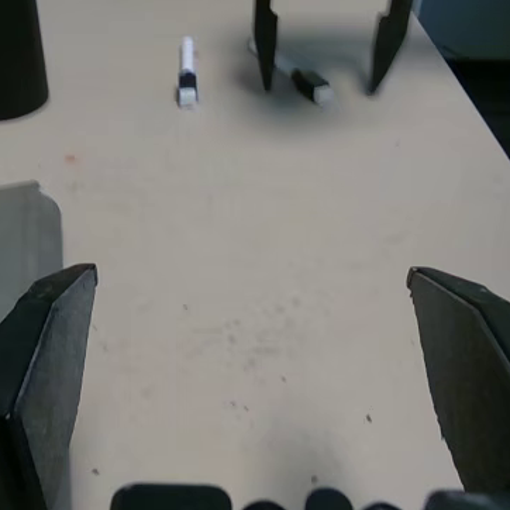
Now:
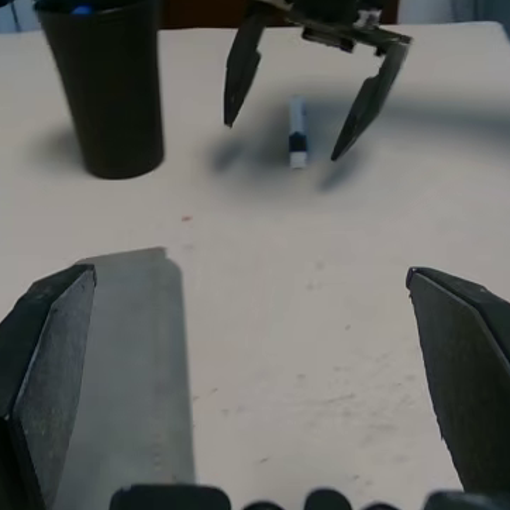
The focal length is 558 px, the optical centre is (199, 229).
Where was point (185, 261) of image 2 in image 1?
[65, 198]
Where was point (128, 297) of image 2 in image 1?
out of view
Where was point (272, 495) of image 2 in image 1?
[153, 426]
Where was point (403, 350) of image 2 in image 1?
[289, 275]
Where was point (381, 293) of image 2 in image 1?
[268, 223]
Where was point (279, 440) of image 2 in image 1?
[162, 371]
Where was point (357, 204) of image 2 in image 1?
[247, 140]
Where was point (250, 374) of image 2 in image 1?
[133, 308]
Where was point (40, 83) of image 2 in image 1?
out of view
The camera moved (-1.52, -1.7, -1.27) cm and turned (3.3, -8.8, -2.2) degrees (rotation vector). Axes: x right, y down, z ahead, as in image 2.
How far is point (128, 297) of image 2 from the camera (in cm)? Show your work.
In image 1: out of view, so can't triangulate
Depth by eye ~ 24.2 cm
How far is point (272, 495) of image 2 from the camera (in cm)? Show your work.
In image 1: (153, 426)
Lens distortion: small
Corrected for the turn = (153, 426) rotated by (-3.3, 8.8, 2.2) degrees = (230, 462)
Parallax in x = 230 - 272 = -42 px
Pixels from centre = 230 - 199 = 31 px
Depth = (focal length * move right - pixels from centre * move ahead) / parallax = (558 * (-1.52) - 31 * (-1.27)) / (-42) = (-848.16 - (-39.37)) / (-42) = -808.79 / (-42) = 19.3 cm
